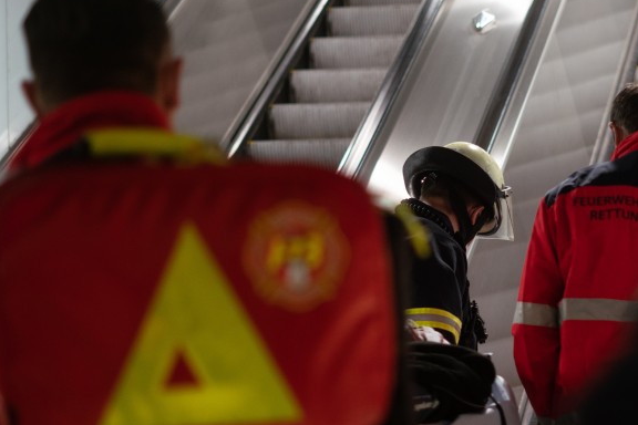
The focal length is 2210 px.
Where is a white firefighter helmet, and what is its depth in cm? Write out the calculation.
Location: (467, 177)
Opposite edges: (418, 149), (513, 219)
Apparent span = sqrt((513 - 418)^2 + (219 - 149)^2) = 118 px
Physical span: about 21.1 cm
Distance from the camera = focal length * physical span / apparent span = 2210 * 21.1 / 118 = 395.2 cm
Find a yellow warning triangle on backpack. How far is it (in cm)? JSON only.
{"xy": [196, 356], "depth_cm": 209.0}
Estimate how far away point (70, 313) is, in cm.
205.6
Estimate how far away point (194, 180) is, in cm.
210.3
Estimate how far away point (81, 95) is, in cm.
225.1
